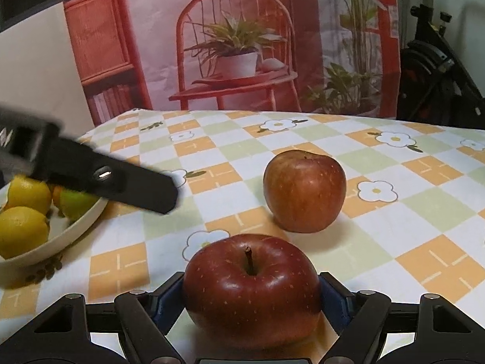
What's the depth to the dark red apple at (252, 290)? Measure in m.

0.109

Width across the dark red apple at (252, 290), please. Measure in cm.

5.8

